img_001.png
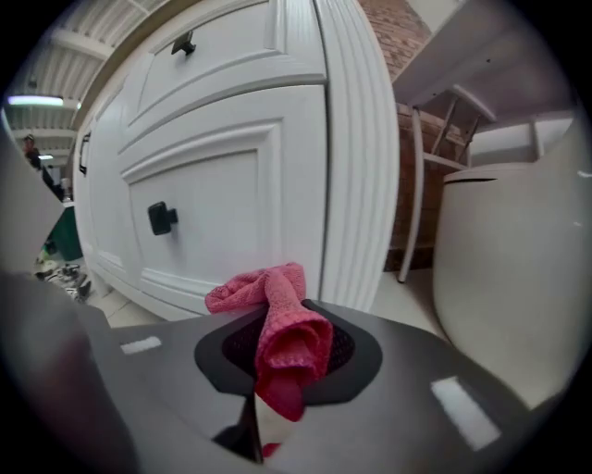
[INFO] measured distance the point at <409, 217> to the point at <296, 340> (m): 1.09
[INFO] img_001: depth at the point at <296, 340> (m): 0.08
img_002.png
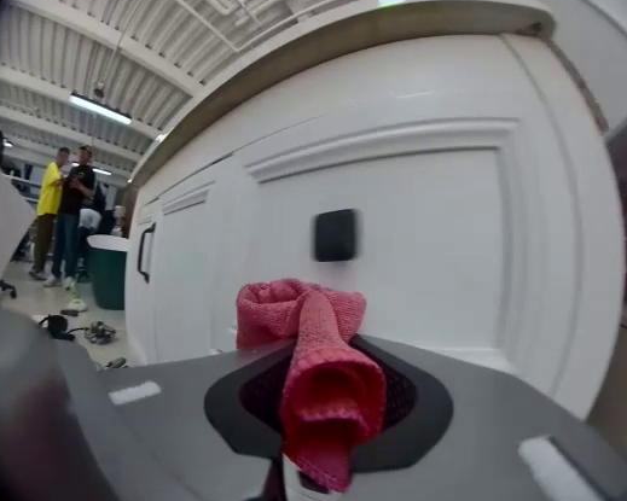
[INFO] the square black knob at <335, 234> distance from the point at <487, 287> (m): 0.10
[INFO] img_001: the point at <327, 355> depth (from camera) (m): 0.07
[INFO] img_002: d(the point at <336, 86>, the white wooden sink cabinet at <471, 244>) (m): 0.18
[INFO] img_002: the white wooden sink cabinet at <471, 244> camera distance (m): 0.08
